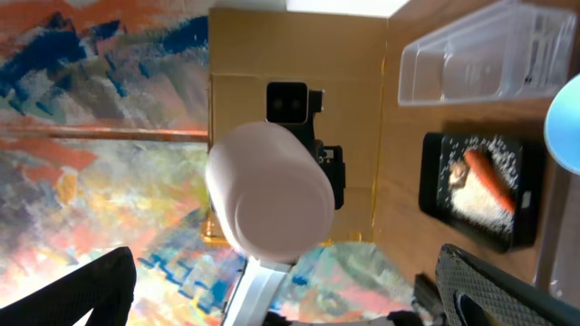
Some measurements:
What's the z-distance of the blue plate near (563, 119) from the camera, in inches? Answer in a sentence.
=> Relative to the camera, the blue plate sits at a depth of 14.3 inches.
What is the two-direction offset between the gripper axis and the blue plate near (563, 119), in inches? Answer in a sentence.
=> To center the blue plate near (563, 119) on the tool axis, the gripper moves 13.4 inches right and 1.2 inches down.
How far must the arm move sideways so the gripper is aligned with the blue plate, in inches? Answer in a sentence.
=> The arm's lateral step to align the jaws with the blue plate is 13.4 inches right.
